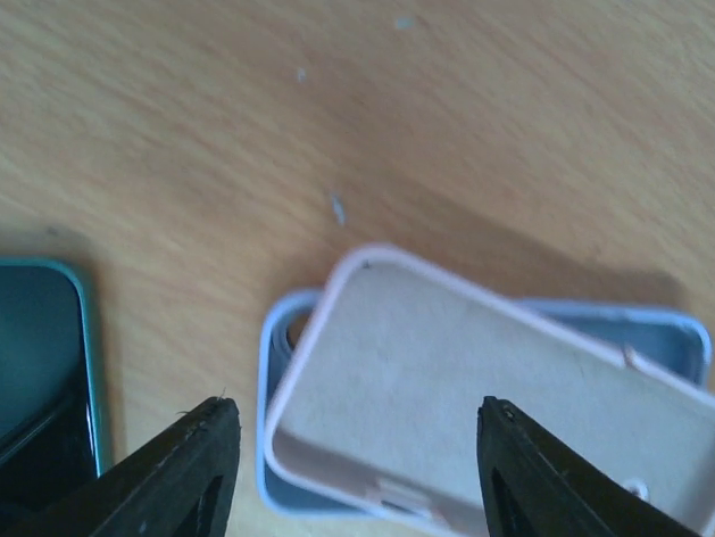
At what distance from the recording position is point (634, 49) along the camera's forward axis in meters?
0.148

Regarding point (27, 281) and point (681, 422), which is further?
point (681, 422)

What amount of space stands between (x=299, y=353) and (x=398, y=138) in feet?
0.244

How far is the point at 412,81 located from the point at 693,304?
133 mm

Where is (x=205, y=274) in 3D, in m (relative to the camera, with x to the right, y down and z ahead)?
(-0.049, 0.002, 0.144)

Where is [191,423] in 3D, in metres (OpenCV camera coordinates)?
(-0.030, 0.028, 0.079)

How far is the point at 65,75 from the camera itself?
0.130 m

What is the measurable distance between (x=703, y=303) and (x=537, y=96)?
0.101 m

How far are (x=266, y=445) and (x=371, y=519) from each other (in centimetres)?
6.3

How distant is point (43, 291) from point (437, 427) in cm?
12.8

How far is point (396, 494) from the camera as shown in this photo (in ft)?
0.469

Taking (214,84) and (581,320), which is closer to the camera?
(214,84)

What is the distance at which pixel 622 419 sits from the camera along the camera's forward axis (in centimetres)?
14.9

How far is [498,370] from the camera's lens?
5.62 inches

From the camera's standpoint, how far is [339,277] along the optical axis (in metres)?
0.128

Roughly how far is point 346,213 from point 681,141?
121 millimetres

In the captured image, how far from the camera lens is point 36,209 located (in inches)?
5.31

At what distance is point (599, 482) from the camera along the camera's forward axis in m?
0.061

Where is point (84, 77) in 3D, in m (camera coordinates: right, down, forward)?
(-0.082, -0.057, 0.131)

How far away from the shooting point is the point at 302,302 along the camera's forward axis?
0.475 ft
